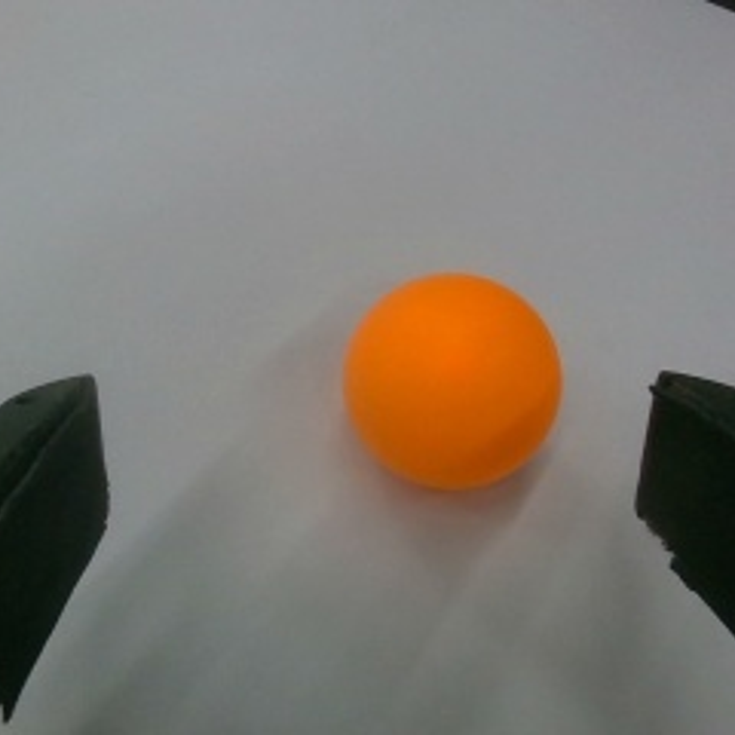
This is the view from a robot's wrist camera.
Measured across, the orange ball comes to 37 mm.
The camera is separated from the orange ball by 108 mm.
